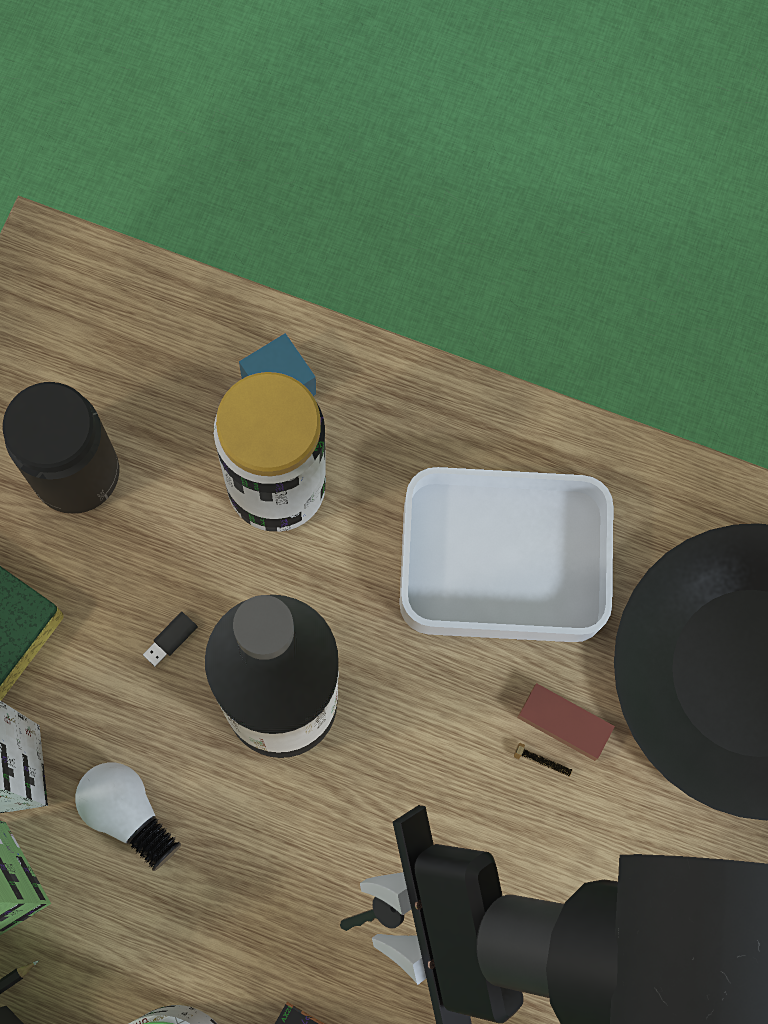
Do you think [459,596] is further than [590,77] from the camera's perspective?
No

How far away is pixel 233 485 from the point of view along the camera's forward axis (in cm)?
101.8

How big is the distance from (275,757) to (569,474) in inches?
11.32

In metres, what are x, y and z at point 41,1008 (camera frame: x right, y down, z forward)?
(-0.222, 0.322, 1.023)

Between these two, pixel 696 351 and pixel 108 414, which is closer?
pixel 108 414

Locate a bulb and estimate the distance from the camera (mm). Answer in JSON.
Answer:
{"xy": [124, 811], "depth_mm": 1016}

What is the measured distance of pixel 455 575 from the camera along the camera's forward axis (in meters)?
1.099

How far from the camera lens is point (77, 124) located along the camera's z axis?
1.847 metres

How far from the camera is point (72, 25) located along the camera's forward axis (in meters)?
1.878

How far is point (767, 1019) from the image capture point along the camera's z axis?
26.26 inches

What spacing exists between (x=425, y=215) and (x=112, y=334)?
768 millimetres

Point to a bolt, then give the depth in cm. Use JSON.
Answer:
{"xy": [541, 760], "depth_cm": 106.6}

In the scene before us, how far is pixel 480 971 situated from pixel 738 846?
1.064 feet

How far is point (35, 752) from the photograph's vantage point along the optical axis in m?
1.036

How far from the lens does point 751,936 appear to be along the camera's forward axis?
0.675 metres

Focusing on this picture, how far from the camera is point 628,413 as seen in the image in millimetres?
1782

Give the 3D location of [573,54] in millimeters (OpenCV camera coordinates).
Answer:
(227, -549, 1890)

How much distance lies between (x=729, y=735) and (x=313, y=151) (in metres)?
1.014

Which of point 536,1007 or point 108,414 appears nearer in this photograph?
point 536,1007
